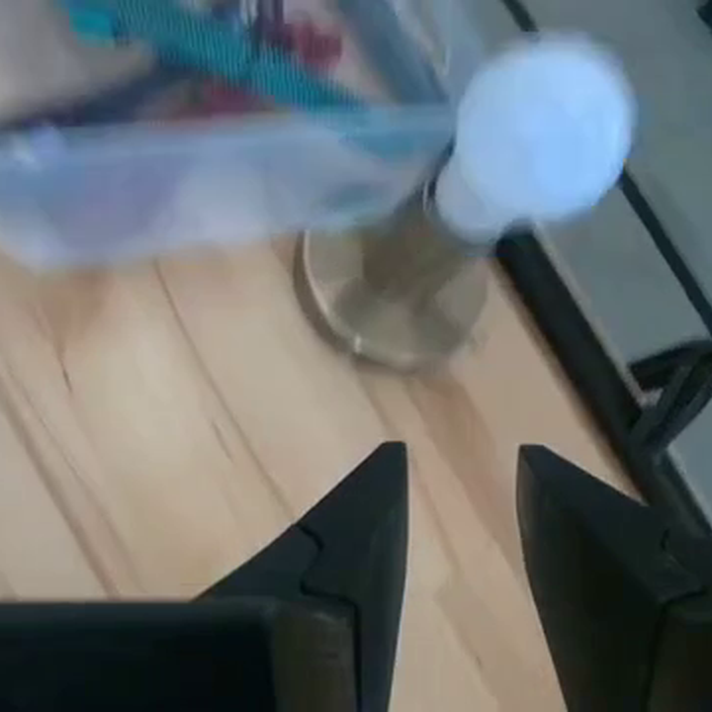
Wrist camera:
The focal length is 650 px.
Give me the in-plane correction for aiming the gripper at the white bin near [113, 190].
Left 10.5 cm and up 3.4 cm

From this vantage point, how far off is the white bin?
About 20.6 cm

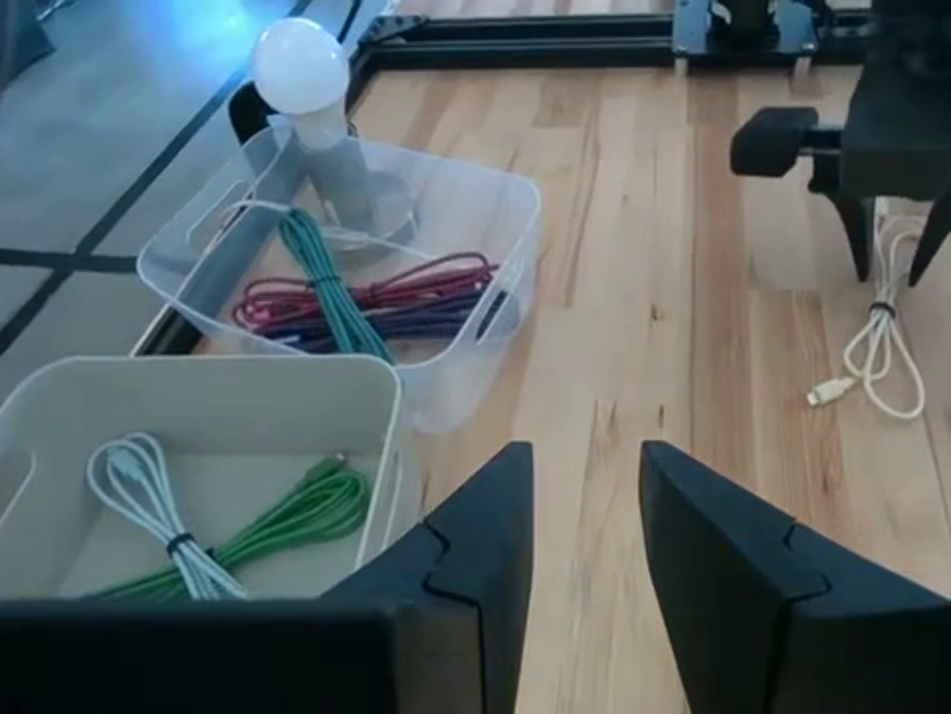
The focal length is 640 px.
Give me the in-plane correction for aiming the gripper at the white bin near [18, 536].
Left 25.5 cm and down 12.5 cm

From this vantage point, how far off is the white bin near [18, 536]?
About 30.2 cm

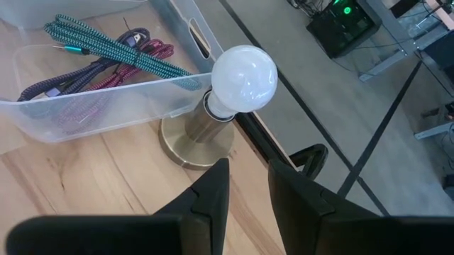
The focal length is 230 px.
Give me the in-plane correction for aiming the gripper at the white bin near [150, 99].
Left 8.5 cm and up 0.4 cm

From this vantage point, how far off is the white bulb lamp near [196, 134]?
About 27.2 cm

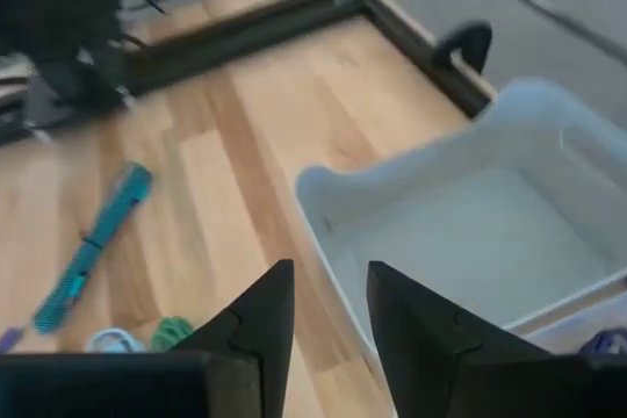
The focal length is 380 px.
From this vantage point, how far off is the white bin near [512, 214]?
About 28.5 cm

